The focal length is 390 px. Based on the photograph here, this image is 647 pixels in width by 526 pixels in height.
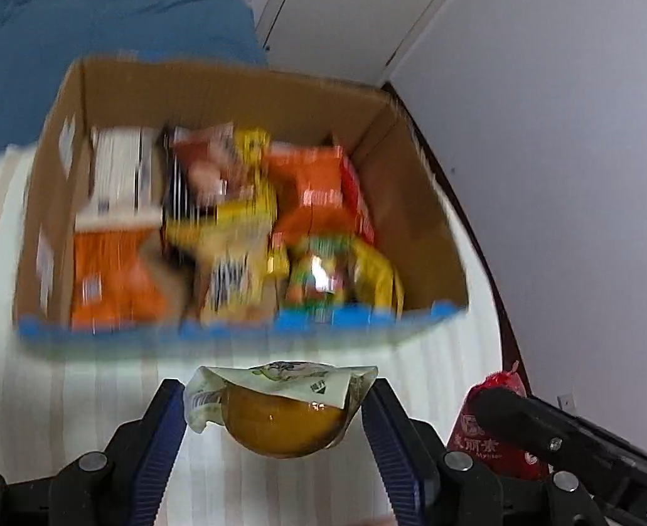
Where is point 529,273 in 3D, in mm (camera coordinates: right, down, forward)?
(934, 35, 1564)

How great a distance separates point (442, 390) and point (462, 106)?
1.649 metres

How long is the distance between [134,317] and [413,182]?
0.267 metres

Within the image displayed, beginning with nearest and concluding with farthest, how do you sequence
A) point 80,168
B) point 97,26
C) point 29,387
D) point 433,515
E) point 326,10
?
point 433,515
point 29,387
point 80,168
point 97,26
point 326,10

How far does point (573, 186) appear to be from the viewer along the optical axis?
4.219ft

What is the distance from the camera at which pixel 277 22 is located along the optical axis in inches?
56.46

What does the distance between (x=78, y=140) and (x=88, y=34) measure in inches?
34.92

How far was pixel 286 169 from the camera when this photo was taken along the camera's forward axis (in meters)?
0.336

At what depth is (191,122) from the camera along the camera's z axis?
13.49 inches

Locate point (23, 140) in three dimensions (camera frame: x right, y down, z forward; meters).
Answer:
(-0.640, -0.282, 0.624)

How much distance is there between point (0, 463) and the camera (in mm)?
166

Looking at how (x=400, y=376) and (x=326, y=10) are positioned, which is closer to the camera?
(x=400, y=376)

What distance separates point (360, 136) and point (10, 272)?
14.33 inches

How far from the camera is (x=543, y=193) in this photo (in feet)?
4.641

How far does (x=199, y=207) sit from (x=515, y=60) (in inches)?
63.04

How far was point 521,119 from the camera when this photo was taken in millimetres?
1409

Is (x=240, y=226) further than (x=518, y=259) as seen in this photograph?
No

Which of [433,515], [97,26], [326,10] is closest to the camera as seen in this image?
[433,515]

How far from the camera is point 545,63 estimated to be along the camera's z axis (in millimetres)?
1216

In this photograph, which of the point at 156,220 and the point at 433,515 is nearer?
the point at 433,515

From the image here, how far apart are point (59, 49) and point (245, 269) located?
999 millimetres

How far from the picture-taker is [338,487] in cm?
27.2

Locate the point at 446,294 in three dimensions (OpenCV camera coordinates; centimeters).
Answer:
(10.2, 2.5, 30.8)
